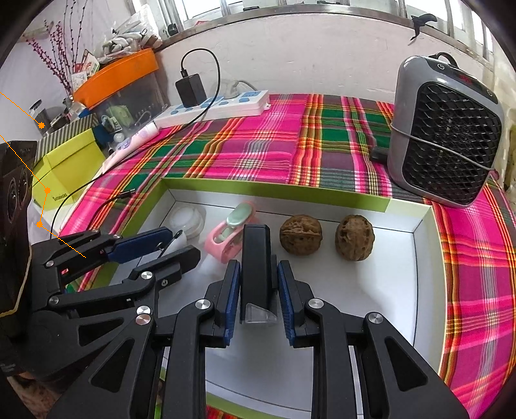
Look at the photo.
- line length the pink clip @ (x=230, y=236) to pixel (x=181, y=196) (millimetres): 88
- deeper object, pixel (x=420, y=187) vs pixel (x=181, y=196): pixel (x=181, y=196)
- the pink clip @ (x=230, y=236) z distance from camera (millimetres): 138
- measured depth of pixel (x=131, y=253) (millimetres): 126
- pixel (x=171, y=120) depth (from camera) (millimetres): 359
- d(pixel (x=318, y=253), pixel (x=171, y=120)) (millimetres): 390
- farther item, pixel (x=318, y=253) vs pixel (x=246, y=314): pixel (x=318, y=253)
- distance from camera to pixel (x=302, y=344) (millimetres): 66
